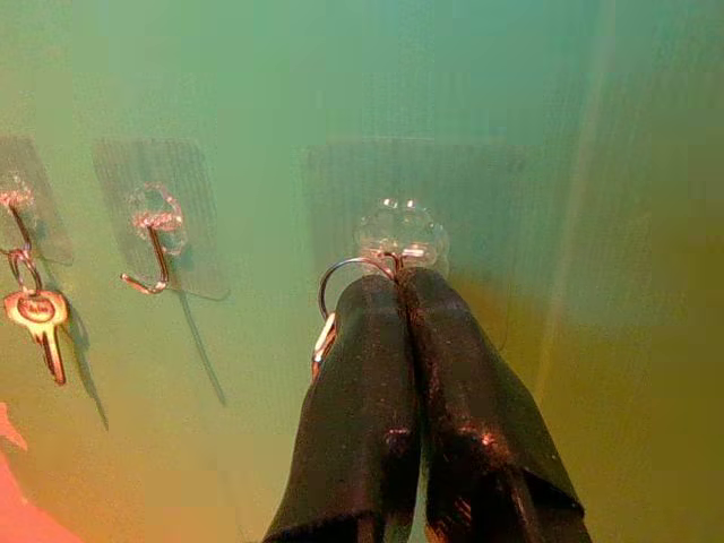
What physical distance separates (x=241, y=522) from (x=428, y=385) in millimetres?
208

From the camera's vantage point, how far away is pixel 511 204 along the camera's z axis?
0.350 ft

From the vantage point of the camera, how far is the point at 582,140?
9.5 cm

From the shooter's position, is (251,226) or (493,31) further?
(251,226)

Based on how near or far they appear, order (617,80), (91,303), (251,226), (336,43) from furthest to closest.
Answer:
(91,303)
(251,226)
(336,43)
(617,80)

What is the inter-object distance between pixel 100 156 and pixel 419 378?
0.15 m

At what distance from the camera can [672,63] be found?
3.33 inches

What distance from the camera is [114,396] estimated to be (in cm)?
23.5

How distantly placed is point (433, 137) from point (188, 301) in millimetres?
117

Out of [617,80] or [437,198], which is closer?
[617,80]

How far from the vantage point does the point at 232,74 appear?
127 millimetres

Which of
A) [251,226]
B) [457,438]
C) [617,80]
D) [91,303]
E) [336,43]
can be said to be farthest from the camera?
[91,303]

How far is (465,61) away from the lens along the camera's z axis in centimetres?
9.9

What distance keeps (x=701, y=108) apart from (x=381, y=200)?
0.229ft

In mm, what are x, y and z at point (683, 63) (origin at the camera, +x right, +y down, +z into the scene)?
(59, -37, 84)

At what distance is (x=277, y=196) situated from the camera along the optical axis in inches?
5.39

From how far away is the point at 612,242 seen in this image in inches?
3.97

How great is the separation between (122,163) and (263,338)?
0.262ft

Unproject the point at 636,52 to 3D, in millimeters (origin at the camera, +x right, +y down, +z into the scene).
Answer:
(52, -40, 86)

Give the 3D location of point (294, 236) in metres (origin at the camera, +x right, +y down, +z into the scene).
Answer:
(-0.020, -0.009, 0.140)

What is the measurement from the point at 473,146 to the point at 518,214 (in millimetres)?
19

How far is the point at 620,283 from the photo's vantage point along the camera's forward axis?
0.10 meters
